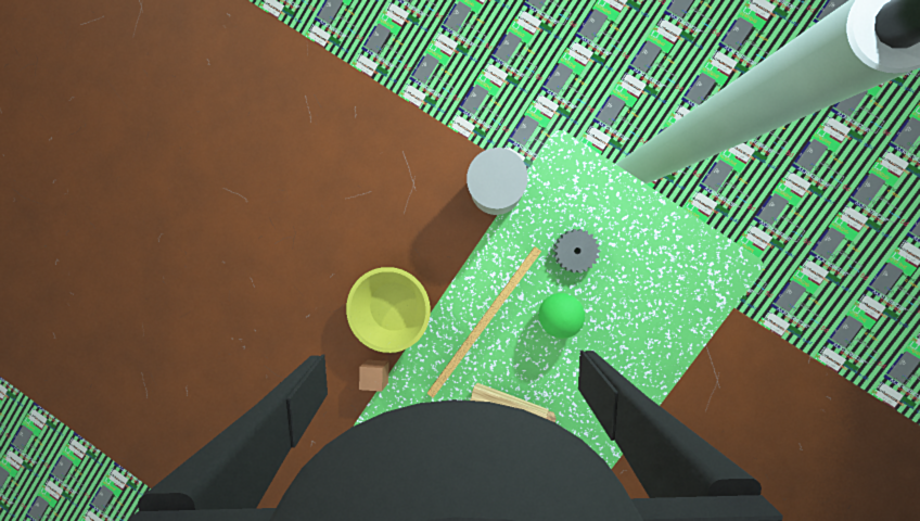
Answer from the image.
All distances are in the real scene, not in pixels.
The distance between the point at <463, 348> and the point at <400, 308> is 81 millimeters.
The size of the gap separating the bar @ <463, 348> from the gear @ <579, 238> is 13 millimeters.
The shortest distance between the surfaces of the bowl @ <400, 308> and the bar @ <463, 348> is 45 millimeters.
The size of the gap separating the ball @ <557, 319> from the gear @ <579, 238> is 23 millimeters.
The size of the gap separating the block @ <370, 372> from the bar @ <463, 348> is 46 millimeters.
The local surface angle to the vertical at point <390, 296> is 90 deg.
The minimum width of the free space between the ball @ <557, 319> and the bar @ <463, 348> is 32 millimeters.
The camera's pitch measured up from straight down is 5 deg.
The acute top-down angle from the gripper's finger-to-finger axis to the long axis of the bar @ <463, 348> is 53 deg.
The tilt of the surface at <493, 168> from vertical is 90 deg.
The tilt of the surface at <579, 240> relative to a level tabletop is 0 deg.
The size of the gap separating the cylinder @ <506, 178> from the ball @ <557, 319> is 97 millimeters.
